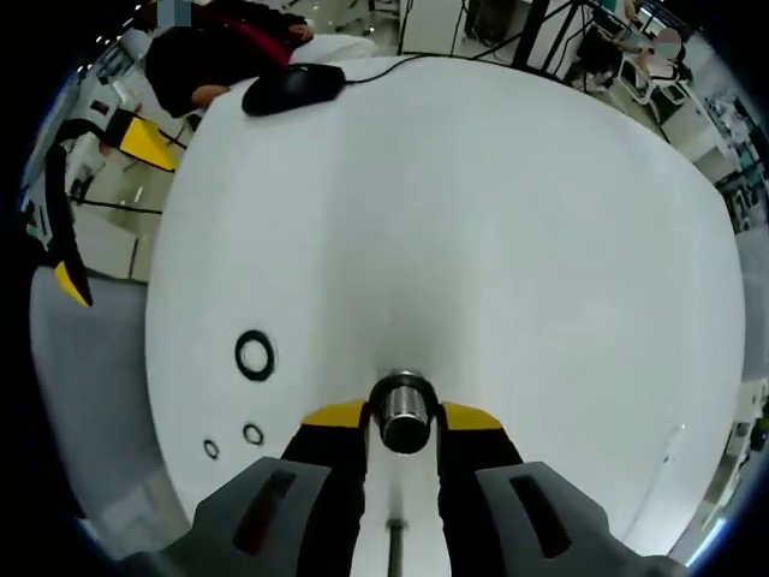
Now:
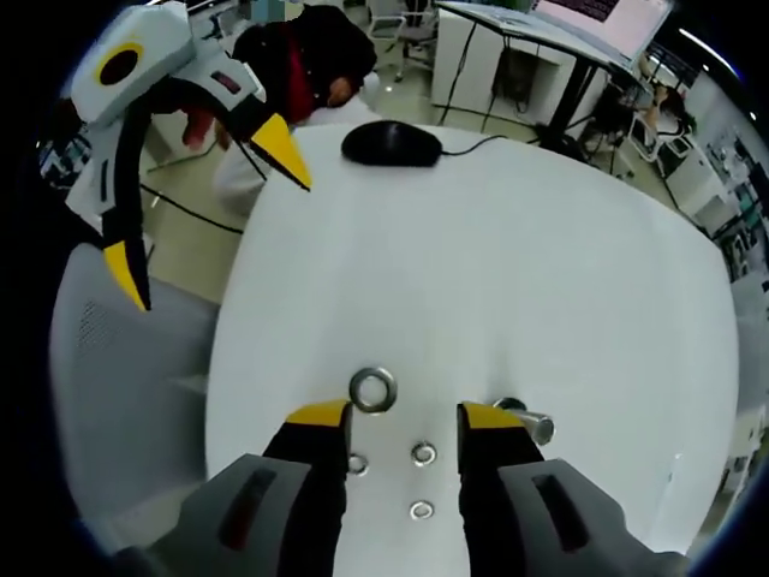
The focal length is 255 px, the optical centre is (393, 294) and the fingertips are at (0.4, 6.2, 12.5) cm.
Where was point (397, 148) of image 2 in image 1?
[299, 90]
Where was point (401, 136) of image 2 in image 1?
[307, 77]
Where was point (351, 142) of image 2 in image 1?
[250, 95]
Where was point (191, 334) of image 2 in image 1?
[130, 319]
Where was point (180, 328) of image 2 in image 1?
[121, 317]
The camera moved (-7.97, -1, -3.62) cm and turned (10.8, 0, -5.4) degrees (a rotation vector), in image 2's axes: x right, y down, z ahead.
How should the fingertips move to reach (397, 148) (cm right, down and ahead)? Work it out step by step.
In image 1: (299, 90)
Lens distortion: too large to triangulate
Depth by eye ≈ 23.3 cm
Right of the camera ≈ 0.4 cm
Down from the camera ≈ -15.0 cm
From the fingertips = (right, down, depth) - fingertips = (0.4, -15.0, 23.3) - (0.4, 6.2, 12.5) = (0.0, -21.2, 10.8) cm
Between the fingers? no
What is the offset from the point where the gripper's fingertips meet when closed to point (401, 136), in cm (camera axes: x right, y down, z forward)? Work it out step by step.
In image 1: (307, 77)
Lens distortion: too large to triangulate
Depth by eye ≈ 23.0 cm
Right of the camera ≈ 0.9 cm
Down from the camera ≈ -16.5 cm
From the fingertips = (right, down, depth) - fingertips = (0.9, -16.5, 23.0) - (0.4, 6.2, 12.5) = (0.5, -22.7, 10.5) cm
Between the fingers? no
